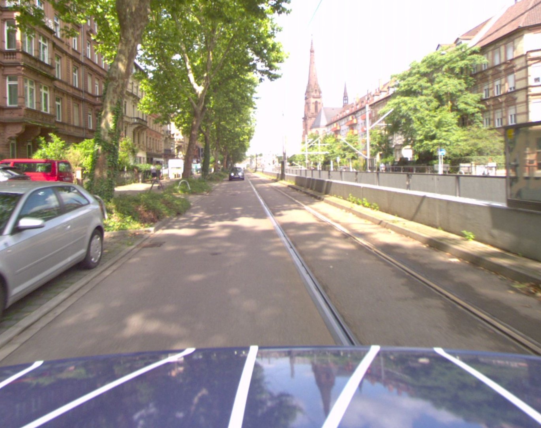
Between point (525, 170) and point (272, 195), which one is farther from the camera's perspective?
point (272, 195)

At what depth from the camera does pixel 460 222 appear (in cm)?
658

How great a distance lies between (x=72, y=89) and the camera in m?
31.6

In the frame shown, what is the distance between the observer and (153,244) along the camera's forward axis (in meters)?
8.28

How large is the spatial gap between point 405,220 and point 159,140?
213 feet

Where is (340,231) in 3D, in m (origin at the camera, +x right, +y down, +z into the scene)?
(1.69, 0.39, 9.03)

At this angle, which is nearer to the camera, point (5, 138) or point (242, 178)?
point (5, 138)

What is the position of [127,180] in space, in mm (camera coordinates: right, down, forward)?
(-12177, -2913, 29688)

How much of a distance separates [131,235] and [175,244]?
4.43 ft

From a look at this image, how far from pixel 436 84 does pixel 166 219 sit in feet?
147

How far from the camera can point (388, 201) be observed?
384 inches

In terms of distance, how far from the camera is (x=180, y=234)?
370 inches

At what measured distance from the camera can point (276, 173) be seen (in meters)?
41.4

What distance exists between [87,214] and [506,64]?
49271 millimetres

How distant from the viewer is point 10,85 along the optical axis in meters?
23.5

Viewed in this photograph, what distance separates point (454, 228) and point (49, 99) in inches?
1146

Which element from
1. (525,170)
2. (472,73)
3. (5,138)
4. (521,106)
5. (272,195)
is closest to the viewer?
(525,170)

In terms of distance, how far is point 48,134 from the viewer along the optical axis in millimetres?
26115

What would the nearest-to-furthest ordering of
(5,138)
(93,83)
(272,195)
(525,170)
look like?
(525,170), (272,195), (5,138), (93,83)

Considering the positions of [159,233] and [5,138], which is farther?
[5,138]

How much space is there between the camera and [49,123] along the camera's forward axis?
25555 millimetres

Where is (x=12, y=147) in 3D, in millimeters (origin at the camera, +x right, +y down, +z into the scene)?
(-18213, -4665, 24097)

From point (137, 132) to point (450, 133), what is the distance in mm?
41325
